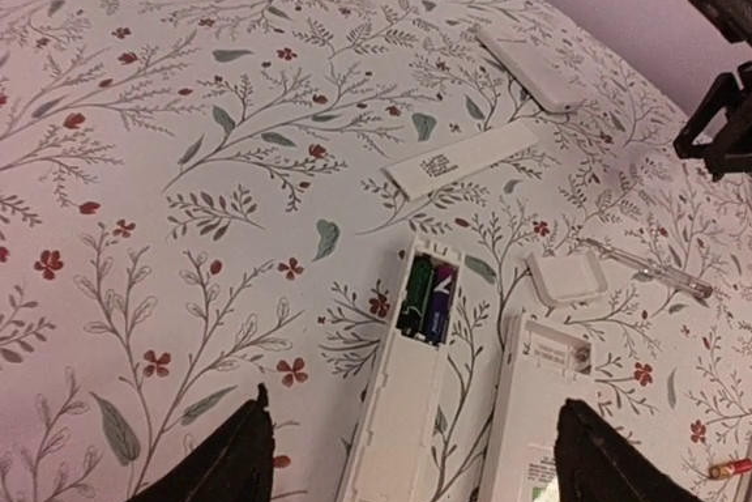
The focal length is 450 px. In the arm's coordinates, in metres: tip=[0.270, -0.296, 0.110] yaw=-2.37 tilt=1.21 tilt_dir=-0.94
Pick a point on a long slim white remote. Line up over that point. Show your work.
Long slim white remote: at (424, 173)
Where the gripper would land: (344, 467)
Offset right in the image: about 0.040 m
Offset up in the image: about 0.183 m
Image right, in the arm's axes = (cos(yaw), sin(yaw)) = (cos(-2.37), sin(-2.37)) = (-0.717, -0.697)
Image up, in the arm's axes = (-sin(yaw), cos(yaw)) = (0.697, -0.717)
Move = offset right * image right + offset up * image up = 0.040 * (-0.717, -0.697) + 0.183 * (0.697, -0.717) = (0.099, -0.159) m
Goal = tip + move = (0.270, -0.296) + (0.099, -0.159) = (0.369, -0.455) m
Length of the move = sqrt(0.099^2 + (-0.159)^2) = 0.187 m
Lined up before moving (within 0.02 m)? 0.187 >= 0.02, so no
